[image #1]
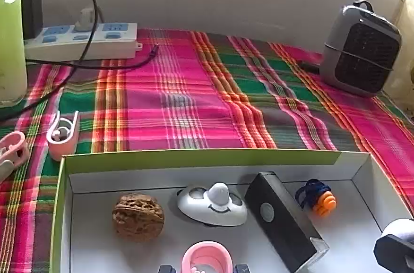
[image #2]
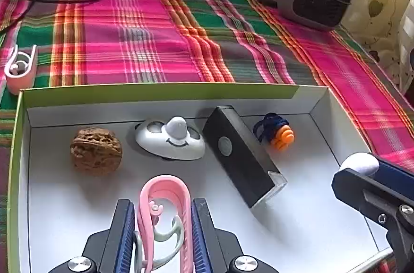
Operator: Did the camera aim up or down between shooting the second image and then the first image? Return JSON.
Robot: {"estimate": "up"}
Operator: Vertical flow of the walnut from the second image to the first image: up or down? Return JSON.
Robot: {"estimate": "down"}
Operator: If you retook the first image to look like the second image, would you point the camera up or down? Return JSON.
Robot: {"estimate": "down"}
